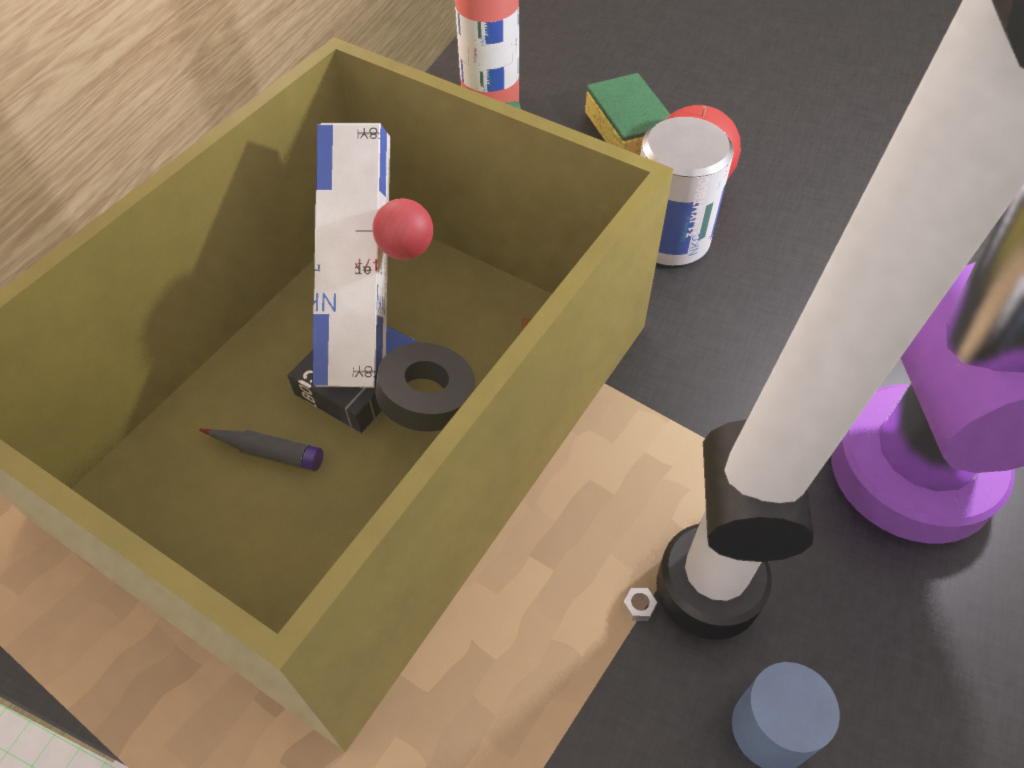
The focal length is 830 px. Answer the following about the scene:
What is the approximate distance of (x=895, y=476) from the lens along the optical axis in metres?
0.581

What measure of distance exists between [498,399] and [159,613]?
281 mm

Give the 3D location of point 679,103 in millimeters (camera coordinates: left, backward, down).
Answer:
(-178, -884, -298)

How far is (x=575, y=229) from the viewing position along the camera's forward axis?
649 millimetres

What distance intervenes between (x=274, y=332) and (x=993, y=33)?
1.922 ft

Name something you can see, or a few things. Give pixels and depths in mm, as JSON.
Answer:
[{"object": "ball", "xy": [402, 229], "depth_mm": 570}, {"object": "sponge", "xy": [624, 110], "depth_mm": 824}]

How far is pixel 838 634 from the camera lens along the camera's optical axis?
55.2 cm

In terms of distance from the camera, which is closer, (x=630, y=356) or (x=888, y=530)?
(x=888, y=530)

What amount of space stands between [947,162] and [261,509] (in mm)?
501

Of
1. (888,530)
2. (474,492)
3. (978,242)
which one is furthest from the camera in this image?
(888,530)

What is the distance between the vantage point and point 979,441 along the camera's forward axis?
48.9cm

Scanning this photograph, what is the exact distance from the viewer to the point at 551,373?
1.749 ft

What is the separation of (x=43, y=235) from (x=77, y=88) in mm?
159

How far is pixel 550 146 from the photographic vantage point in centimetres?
60.0

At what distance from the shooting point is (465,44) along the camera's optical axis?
801mm

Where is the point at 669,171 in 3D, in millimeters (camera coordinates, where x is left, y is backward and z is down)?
(-107, -566, -145)

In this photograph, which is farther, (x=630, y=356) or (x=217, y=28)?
(x=217, y=28)

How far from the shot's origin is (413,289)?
0.729 meters
